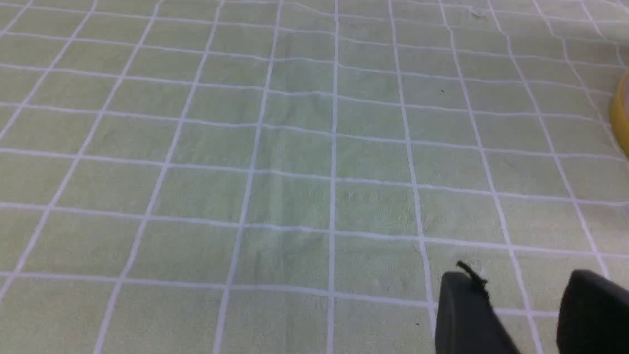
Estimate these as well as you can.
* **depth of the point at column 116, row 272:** 0.24 meters
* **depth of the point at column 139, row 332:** 0.22 meters
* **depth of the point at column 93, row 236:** 0.25 meters
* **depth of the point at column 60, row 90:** 0.34 meters
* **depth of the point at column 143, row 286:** 0.24 meters
